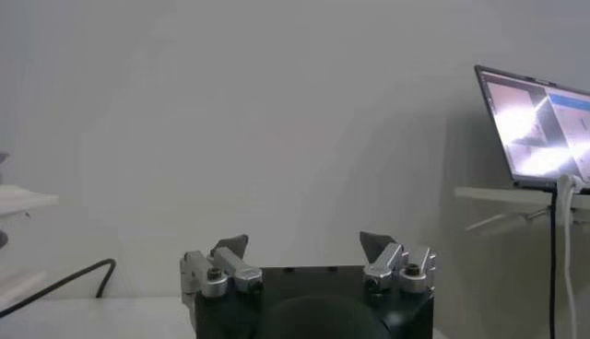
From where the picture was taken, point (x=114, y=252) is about 490 millimeters away.
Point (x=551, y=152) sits 601 millimeters from the camera.
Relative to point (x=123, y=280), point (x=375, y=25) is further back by 107 millimeters.
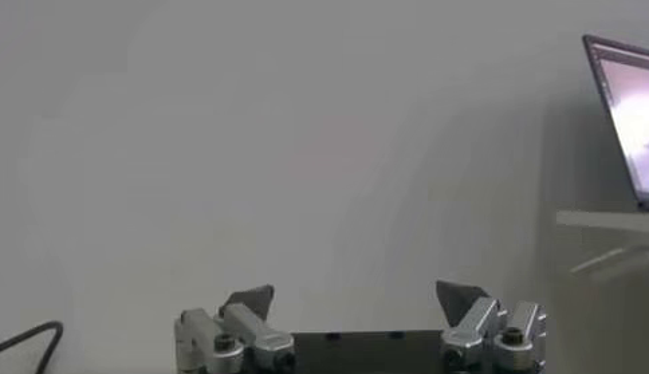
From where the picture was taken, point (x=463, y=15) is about 615 millimeters away.
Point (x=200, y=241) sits 530 millimeters from the camera.
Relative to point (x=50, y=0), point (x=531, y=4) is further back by 152 millimeters.
